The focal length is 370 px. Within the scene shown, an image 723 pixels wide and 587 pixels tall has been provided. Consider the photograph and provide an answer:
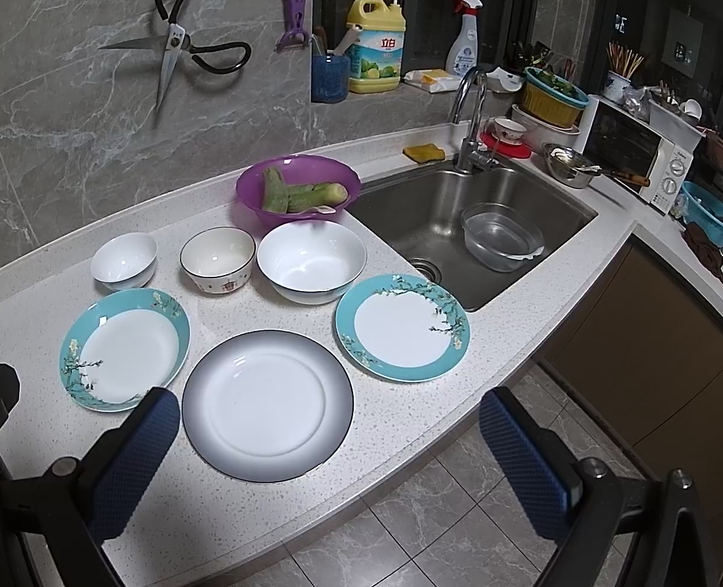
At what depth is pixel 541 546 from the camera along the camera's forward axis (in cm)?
96.1

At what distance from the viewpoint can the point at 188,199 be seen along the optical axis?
604 millimetres

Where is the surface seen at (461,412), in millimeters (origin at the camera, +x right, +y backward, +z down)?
(122, -416, 142)

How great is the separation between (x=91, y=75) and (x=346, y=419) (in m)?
0.60

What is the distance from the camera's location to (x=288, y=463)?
35.3cm

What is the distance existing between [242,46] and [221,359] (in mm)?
496

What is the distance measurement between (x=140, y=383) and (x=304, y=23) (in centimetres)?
64.5

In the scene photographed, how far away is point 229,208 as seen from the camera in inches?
25.61

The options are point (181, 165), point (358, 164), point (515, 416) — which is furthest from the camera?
point (358, 164)

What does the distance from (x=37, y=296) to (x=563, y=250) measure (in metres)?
0.99

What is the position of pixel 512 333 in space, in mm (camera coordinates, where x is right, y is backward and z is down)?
(222, -504, 59)

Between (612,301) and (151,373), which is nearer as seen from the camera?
(151,373)

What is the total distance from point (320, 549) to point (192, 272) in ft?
3.02

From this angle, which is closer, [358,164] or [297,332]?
[297,332]

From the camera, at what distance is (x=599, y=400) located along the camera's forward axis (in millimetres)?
1253

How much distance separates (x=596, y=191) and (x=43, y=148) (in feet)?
4.37

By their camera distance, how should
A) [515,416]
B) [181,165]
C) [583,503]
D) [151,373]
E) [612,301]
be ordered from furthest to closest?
[612,301]
[181,165]
[151,373]
[515,416]
[583,503]

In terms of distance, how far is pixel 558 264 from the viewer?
63.3 centimetres

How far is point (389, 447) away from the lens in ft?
1.25

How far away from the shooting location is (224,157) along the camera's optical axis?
622 mm

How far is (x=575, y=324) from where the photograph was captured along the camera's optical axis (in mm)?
1216

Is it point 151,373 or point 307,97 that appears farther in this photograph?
point 307,97

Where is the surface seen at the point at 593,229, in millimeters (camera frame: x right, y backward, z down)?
(562, -749, -147)
